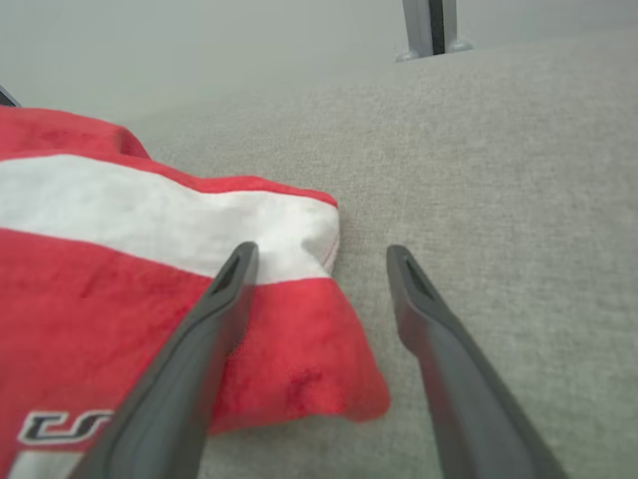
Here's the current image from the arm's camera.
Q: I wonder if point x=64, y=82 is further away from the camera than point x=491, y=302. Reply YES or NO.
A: YES
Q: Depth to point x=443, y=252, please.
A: Roughly 120 mm
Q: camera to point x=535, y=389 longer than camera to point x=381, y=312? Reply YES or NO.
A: NO
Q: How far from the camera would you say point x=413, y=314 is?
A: Roughly 81 mm
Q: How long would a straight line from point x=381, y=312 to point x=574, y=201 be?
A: Roughly 82 mm
